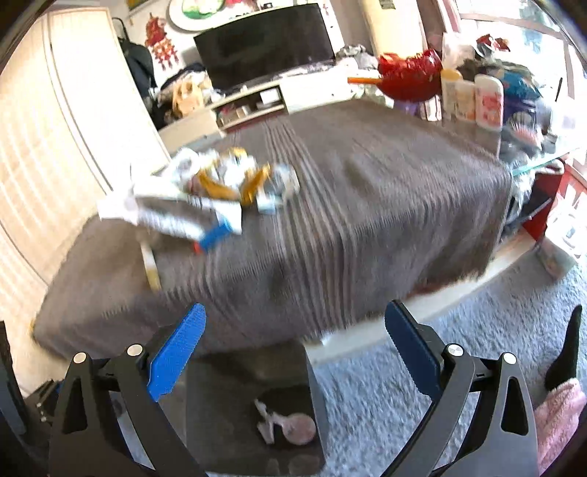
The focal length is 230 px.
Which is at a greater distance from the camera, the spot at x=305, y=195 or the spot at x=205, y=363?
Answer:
the spot at x=205, y=363
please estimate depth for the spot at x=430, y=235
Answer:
7.9 inches
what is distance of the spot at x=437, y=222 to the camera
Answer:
7.4 inches
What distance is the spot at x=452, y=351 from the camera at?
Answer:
2.3 inches
